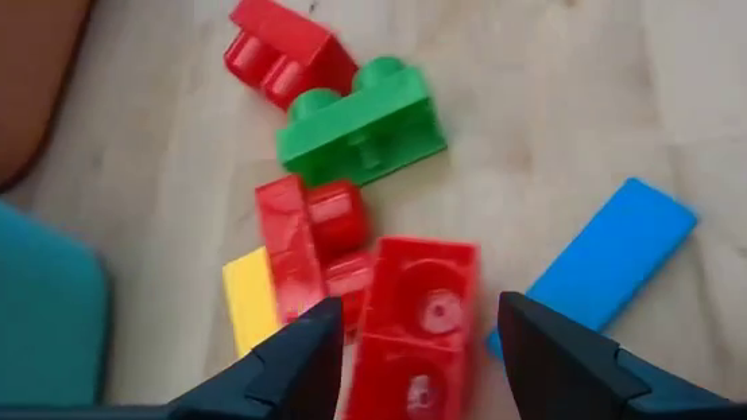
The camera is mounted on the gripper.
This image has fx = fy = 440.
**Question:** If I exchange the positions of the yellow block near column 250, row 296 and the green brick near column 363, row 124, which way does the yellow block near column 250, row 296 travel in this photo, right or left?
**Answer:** right

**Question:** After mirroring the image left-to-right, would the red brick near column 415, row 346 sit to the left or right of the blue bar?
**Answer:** right

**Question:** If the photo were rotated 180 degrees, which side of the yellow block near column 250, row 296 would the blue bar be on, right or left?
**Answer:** left

